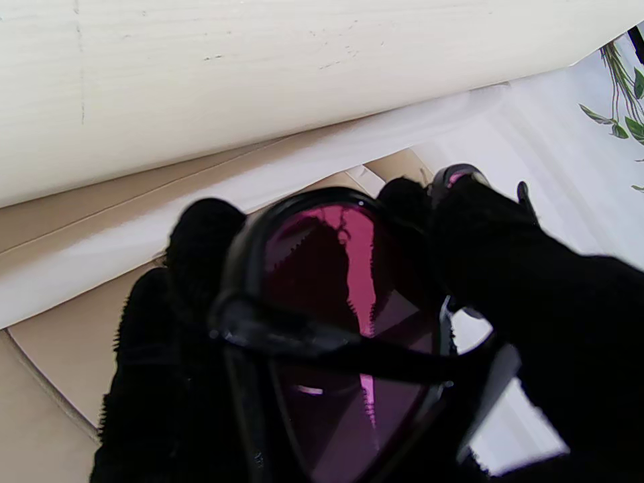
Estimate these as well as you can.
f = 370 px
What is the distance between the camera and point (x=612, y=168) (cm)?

68.3 centimeters

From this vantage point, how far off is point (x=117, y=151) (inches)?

12.8 inches

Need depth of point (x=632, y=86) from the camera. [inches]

31.8 inches

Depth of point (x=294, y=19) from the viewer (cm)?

25.8 centimeters

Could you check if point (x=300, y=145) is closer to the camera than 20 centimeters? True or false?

false

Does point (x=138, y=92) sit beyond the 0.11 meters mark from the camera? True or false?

true

